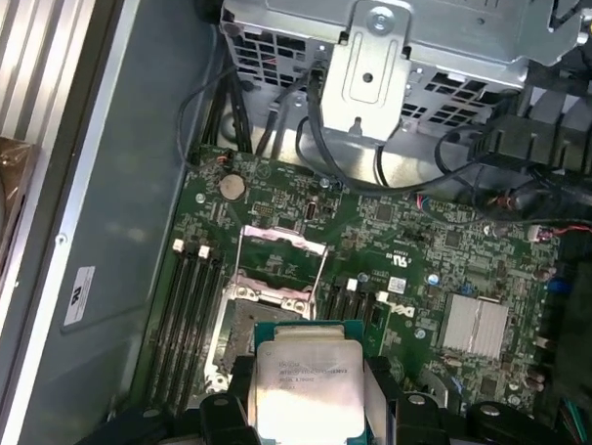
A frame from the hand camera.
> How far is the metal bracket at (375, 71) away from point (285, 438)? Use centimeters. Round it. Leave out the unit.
20
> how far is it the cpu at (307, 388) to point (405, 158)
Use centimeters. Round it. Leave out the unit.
23
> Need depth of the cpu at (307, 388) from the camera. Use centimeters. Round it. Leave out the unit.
15
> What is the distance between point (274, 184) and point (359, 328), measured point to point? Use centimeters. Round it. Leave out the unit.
17
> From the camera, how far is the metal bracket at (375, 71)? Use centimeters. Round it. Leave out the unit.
23
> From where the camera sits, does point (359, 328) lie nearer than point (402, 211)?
yep
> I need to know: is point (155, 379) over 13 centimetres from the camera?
yep
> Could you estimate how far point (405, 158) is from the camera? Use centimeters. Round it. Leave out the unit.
33
